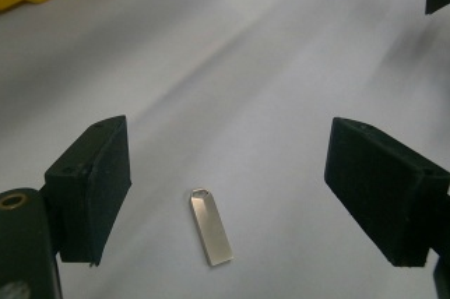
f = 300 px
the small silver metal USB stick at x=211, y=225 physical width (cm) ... 1.3
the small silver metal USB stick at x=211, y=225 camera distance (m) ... 0.155
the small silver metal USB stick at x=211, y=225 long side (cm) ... 3.9
